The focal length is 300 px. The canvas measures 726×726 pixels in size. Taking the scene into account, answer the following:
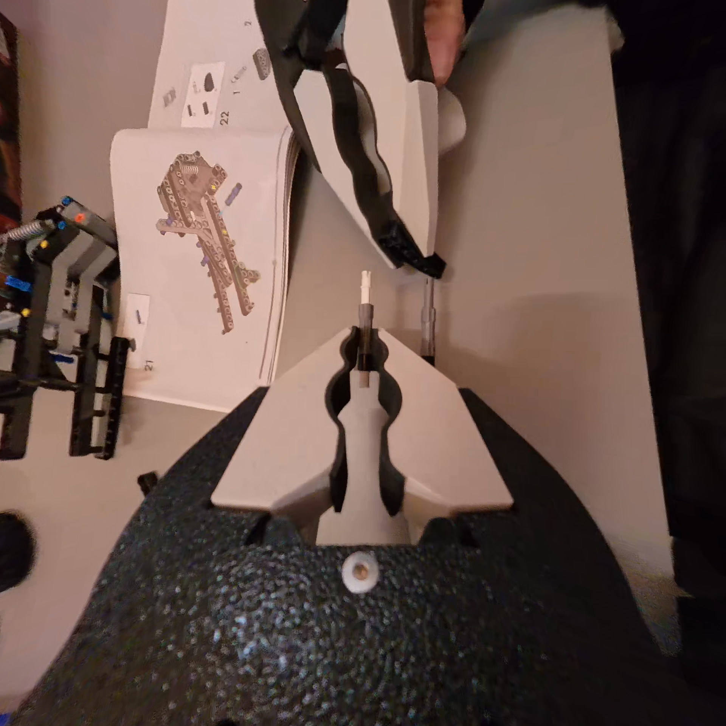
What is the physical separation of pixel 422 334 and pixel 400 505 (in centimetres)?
9.7

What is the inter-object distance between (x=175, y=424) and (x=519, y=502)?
0.22 metres

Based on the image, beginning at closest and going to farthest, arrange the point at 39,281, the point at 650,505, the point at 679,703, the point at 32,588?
the point at 679,703 < the point at 650,505 < the point at 39,281 < the point at 32,588

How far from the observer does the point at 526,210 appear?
0.583 ft

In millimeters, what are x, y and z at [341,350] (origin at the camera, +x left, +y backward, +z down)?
(8, -115, -5)

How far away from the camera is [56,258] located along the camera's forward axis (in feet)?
0.64

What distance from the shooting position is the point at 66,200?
0.678 feet

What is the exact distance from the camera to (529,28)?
185mm

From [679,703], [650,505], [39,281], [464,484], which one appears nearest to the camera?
[679,703]

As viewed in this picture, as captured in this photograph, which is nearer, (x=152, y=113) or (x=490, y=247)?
(x=490, y=247)

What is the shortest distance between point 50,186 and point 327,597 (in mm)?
368

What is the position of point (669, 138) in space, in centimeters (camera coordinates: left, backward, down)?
(-19.4, -19.3, -14.2)

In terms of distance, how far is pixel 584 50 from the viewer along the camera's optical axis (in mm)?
178

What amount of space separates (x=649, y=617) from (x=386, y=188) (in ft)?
0.84

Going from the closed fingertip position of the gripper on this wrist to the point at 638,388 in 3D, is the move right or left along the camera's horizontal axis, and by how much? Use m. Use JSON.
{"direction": "right", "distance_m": 0.145}

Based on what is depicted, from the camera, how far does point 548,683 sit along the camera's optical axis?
0.04m

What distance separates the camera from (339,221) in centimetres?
19.9

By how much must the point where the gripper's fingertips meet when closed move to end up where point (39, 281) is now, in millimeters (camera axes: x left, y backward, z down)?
(197, -33, -35)

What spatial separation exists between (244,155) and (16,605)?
35.8 cm

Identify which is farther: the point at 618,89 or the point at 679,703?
the point at 618,89

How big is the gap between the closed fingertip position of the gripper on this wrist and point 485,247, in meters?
0.10

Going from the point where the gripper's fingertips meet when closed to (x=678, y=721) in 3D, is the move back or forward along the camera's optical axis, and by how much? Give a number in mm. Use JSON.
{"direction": "back", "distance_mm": 113}

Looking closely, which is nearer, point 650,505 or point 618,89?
point 650,505

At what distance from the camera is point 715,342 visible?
168mm

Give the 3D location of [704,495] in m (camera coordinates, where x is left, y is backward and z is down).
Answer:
(-0.239, -0.214, 0.093)

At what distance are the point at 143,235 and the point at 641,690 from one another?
0.29 meters

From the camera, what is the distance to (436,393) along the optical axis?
0.10 meters
